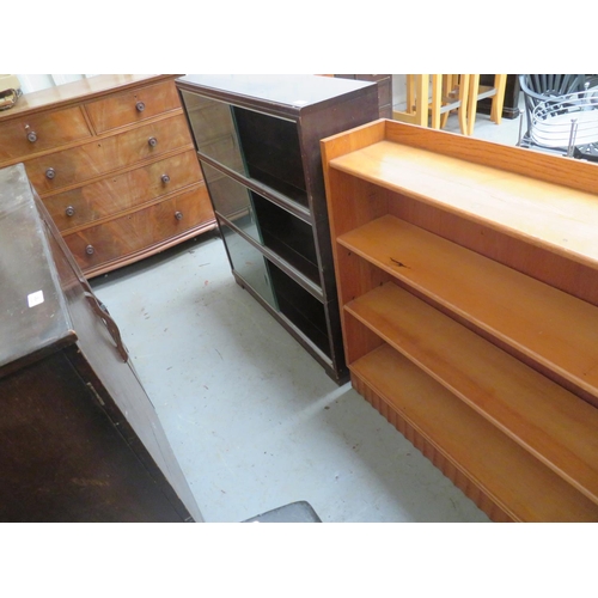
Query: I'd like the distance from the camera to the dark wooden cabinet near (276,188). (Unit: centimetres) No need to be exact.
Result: Roughly 203 centimetres
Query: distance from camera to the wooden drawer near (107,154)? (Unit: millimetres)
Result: Roughly 2603 millimetres
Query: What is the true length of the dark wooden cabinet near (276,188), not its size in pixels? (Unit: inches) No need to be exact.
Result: Roughly 44 inches
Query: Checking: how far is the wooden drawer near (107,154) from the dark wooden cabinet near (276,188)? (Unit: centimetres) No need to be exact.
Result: Roughly 97 centimetres
